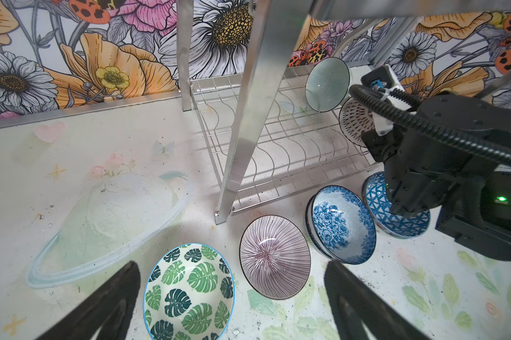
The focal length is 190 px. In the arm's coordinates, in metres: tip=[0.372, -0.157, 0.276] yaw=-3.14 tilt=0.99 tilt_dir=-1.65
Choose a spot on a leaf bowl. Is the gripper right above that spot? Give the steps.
Leaf bowl: at (189, 292)
Where the gripper would land: (213, 279)
Gap right in the image ≈ -0.037 m
Gap up in the image ≈ -0.017 m
Image right, in the arm's axes = (cos(yaw), sin(yaw)) = (cos(-3.14), sin(-3.14)) = (-1.000, -0.002)
Image up, in the arm's axes = (-sin(yaw), cos(yaw)) = (0.002, -1.000)
Move = gap right * image right + gap up * image up = -0.037 * (-1.000, -0.002) + (-0.017) * (0.002, -1.000) = (0.037, 0.017) m
Target = tip + move = (0.372, -0.157) + (0.037, 0.017) = (0.409, -0.140) m
Length of the move = sqrt(0.037^2 + 0.017^2) = 0.041 m
Lined up (within 0.02 m)? 0.041 >= 0.02, so no
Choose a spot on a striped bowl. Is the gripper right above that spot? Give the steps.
Striped bowl: at (275, 257)
Where the gripper would land: (213, 279)
Gap right in the image ≈ 0.107 m
Gap up in the image ≈ 0.032 m
Image right, in the arm's axes = (cos(yaw), sin(yaw)) = (cos(-3.14), sin(-3.14)) = (-1.000, -0.002)
Image up, in the arm's axes = (-sin(yaw), cos(yaw)) = (0.002, -1.000)
Move = gap right * image right + gap up * image up = 0.107 * (-1.000, -0.002) + 0.032 * (0.002, -1.000) = (-0.107, -0.032) m
Target = tip + move = (0.372, -0.157) + (-0.107, -0.032) = (0.265, -0.189) m
Length of the move = sqrt((-0.107)^2 + (-0.032)^2) = 0.112 m
Lined up (within 0.02 m)? 0.112 >= 0.02, so no
